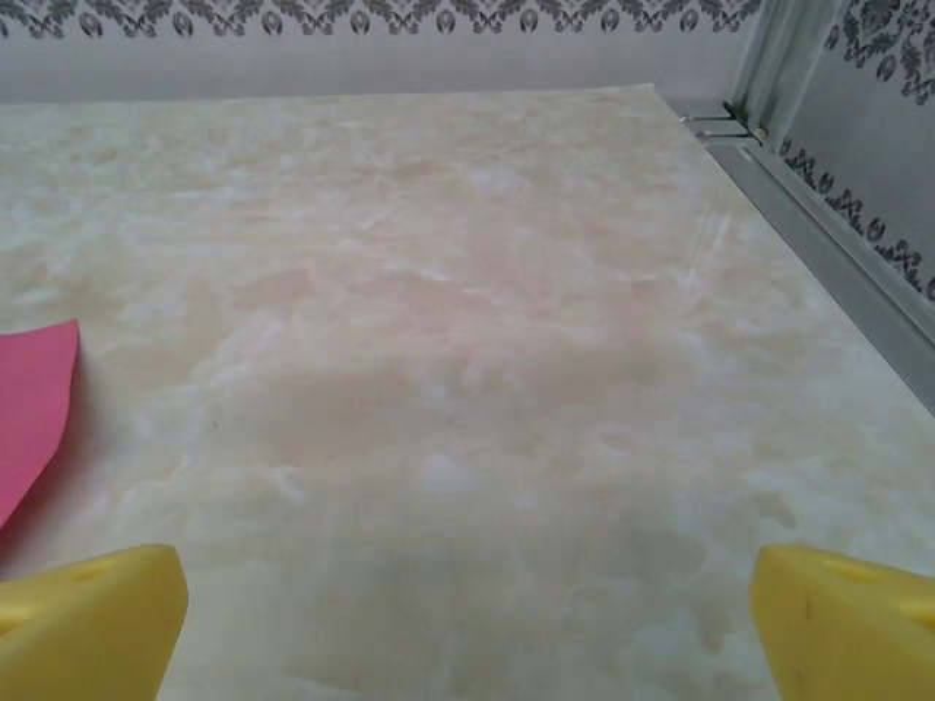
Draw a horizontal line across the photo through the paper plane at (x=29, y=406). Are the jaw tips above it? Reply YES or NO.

NO.

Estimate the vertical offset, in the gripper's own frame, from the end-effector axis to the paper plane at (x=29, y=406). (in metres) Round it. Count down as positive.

0.03

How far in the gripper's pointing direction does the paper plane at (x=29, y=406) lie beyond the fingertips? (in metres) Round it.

0.10

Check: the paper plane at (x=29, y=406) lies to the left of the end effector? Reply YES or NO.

YES.

